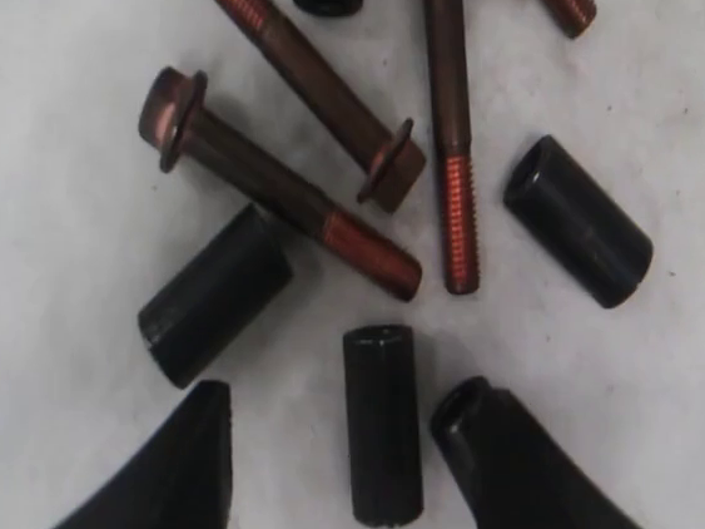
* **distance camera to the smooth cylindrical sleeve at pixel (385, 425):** 13.4 centimetres.
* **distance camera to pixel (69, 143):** 13.7 centimetres.
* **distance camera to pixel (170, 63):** 13.8 centimetres.
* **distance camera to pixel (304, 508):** 15.3 centimetres.
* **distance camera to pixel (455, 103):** 13.9 centimetres.
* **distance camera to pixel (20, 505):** 14.4 centimetres.
